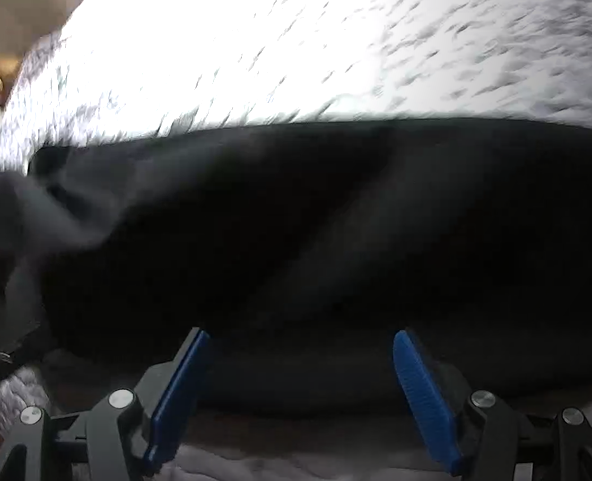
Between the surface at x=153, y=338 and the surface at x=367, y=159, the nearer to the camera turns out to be the surface at x=367, y=159.
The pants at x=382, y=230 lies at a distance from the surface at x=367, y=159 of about 36mm.
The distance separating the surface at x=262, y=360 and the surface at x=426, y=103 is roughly 177mm.
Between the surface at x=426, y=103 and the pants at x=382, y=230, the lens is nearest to the pants at x=382, y=230.
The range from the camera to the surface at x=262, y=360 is 161mm.
